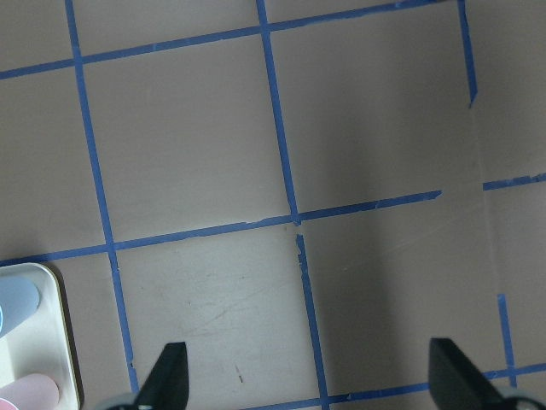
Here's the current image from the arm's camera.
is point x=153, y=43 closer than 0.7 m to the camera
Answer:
yes
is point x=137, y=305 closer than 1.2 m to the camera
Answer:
yes
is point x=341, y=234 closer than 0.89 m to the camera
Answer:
yes
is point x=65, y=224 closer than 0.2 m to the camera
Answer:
no
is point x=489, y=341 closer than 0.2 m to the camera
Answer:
no
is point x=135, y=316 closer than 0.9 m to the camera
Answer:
yes
